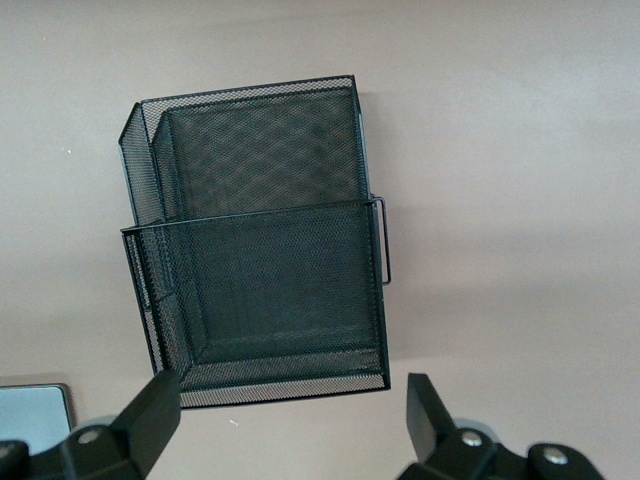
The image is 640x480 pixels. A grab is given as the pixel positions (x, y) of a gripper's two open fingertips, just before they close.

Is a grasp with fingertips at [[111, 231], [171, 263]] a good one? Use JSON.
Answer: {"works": true}

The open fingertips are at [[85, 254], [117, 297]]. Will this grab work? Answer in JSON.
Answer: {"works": false, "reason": "misses"}

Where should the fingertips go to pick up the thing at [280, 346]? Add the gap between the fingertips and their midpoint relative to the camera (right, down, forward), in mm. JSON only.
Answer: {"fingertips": [[211, 191], [236, 240]], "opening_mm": 56, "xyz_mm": [-101, -26, 396]}

